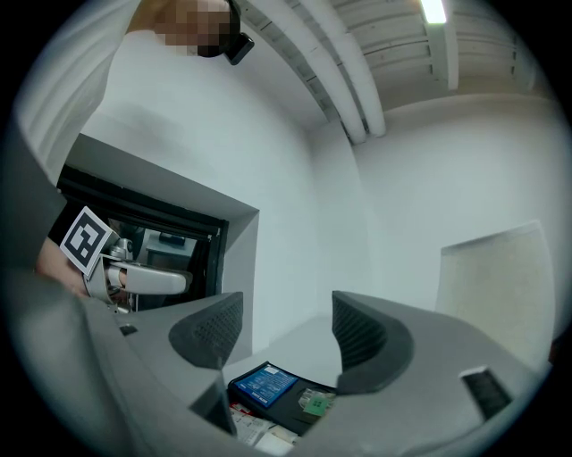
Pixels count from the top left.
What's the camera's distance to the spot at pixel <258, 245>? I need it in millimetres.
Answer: The depth is 545 millimetres.
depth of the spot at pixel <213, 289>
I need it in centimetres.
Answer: About 60.6 centimetres.
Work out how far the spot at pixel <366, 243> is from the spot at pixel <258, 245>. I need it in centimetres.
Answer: It comes to 67.7 centimetres.
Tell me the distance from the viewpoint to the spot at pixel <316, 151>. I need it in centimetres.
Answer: Looks like 124.9 centimetres.
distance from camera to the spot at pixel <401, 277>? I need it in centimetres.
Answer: 74.6 centimetres, roughly.
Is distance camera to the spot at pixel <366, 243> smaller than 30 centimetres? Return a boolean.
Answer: False
